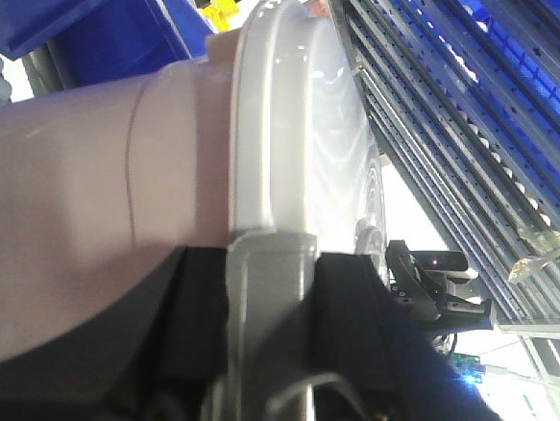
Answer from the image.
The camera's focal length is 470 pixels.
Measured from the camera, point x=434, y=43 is 855mm away.
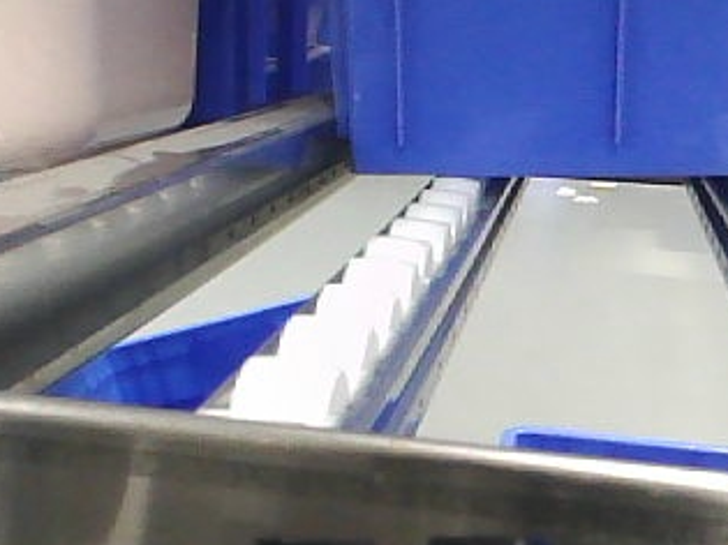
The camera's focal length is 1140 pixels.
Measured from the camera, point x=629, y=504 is 142mm away.
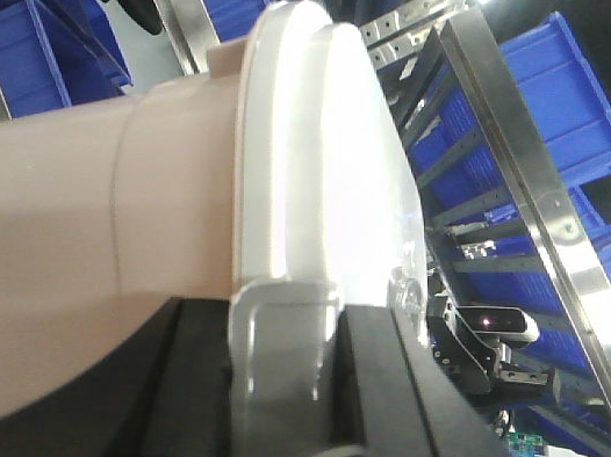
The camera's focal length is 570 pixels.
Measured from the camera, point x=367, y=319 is 100mm away.
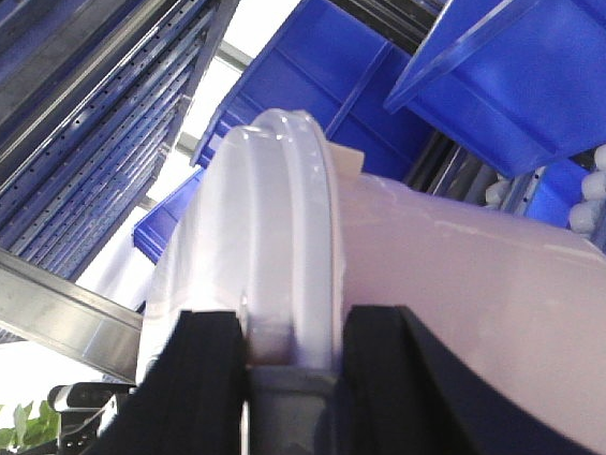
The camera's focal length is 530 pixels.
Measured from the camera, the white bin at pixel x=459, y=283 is 141mm away.
